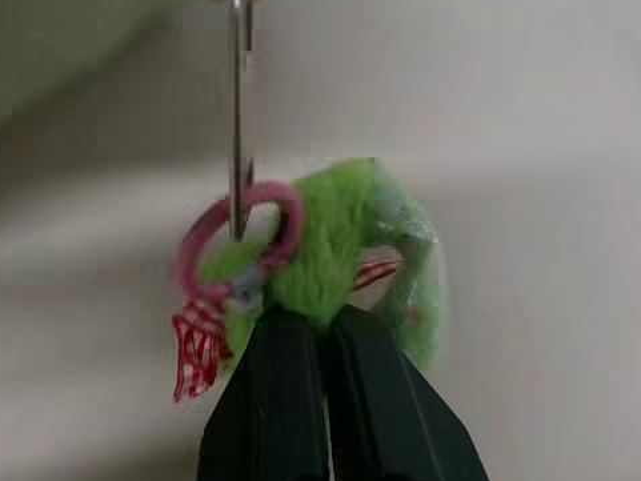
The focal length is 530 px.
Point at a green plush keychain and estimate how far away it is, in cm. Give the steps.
Pixel: (357, 217)
Endpoints: (185, 289), (441, 258)
Size in the image = sqrt((441 - 185)^2 + (289 - 258)^2) = 258 px
True size ≈ 4.5 cm
Distance = focal length * true size / size in the image = 530 * 4.5 / 258 = 9.2 cm
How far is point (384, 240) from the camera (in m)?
0.09
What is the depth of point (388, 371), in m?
0.07
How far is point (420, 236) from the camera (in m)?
0.09
